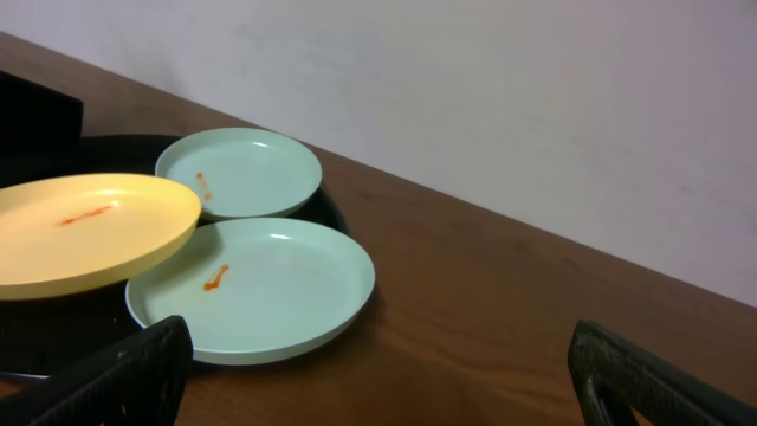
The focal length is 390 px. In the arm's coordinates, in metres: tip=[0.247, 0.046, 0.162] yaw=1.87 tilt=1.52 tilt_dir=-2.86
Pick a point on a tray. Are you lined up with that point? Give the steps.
Tray: pixel (59, 329)
Where the gripper would land if lowered straight down: below the picture
Offset right in the picture ≈ -0.186 m
Offset up in the picture ≈ 0.123 m
Picture right, in the arm's axes = (cos(yaw), sin(yaw)) = (cos(1.87), sin(1.87)) = (-0.295, 0.956)
Picture up, in the arm's axes = (-sin(yaw), cos(yaw)) = (-0.956, -0.295)
Move = offset right × picture right + offset up × picture up = -0.186 × (-0.295, 0.956) + 0.123 × (-0.956, -0.295) = (-0.063, -0.214) m
Goal = tip + move = (0.247, 0.046) + (-0.063, -0.214) = (0.184, -0.168) m
Distance to move = √((-0.063)² + (-0.214)²) = 0.223 m
Lined up (within 0.02 m)? 0.223 ≥ 0.02, so no
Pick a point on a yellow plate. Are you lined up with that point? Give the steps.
Yellow plate: pixel (92, 226)
Where the gripper would land if lowered straight down: below the picture
Offset right in the picture ≈ -0.219 m
Offset up in the picture ≈ 0.215 m
Picture right, in the arm's axes = (cos(yaw), sin(yaw)) = (cos(1.87), sin(1.87)) = (-0.295, 0.956)
Picture up, in the arm's axes = (-sin(yaw), cos(yaw)) = (-0.956, -0.295)
Move = offset right × picture right + offset up × picture up = -0.219 × (-0.295, 0.956) + 0.215 × (-0.956, -0.295) = (-0.141, -0.273) m
Goal = tip + move = (0.247, 0.046) + (-0.141, -0.273) = (0.106, -0.227) m
Distance to move = √((-0.141)² + (-0.273)²) = 0.307 m
Lined up (within 0.02 m)? 0.307 ≥ 0.02, so no
